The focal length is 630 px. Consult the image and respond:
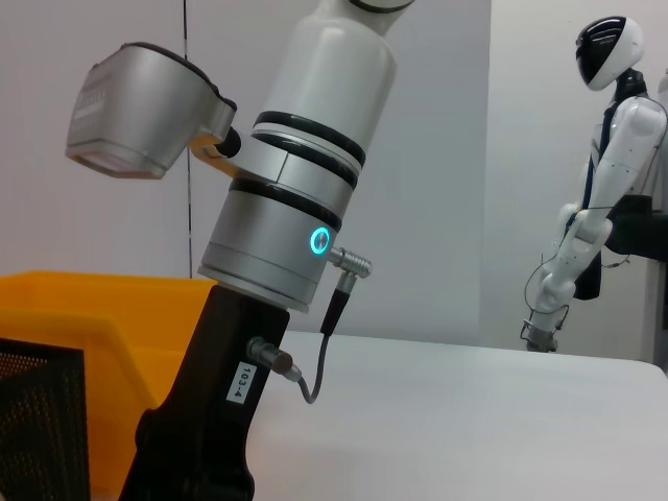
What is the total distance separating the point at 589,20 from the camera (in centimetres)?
239.8

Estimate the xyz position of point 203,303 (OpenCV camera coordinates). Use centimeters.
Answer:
(-10.0, 4.0, 51.5)

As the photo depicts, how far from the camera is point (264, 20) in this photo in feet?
2.747

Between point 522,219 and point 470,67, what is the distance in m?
1.925

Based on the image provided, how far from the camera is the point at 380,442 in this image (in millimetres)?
507

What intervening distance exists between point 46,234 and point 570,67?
2153 mm

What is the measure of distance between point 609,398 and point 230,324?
45.6cm

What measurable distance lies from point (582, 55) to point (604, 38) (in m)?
0.121

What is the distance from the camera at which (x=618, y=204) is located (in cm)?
193.0

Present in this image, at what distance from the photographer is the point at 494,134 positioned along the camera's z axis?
2543mm

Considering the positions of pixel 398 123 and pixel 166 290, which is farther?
pixel 398 123

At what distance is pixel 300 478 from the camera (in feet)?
1.462

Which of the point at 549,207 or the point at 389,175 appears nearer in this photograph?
the point at 389,175

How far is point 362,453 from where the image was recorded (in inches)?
19.17

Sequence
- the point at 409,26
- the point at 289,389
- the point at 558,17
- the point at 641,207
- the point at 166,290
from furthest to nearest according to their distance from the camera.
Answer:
the point at 558,17 > the point at 641,207 > the point at 409,26 > the point at 289,389 > the point at 166,290

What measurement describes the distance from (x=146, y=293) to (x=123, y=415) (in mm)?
149

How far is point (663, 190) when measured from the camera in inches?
83.30

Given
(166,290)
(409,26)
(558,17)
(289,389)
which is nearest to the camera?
(166,290)

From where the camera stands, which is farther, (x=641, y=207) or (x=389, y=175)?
(x=641, y=207)

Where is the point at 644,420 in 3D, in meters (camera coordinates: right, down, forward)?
(0.274, 0.145, 0.556)

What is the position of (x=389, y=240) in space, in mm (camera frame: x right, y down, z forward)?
(81, -17, 823)

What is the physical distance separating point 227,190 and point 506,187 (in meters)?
1.919

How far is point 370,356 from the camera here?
74.2cm
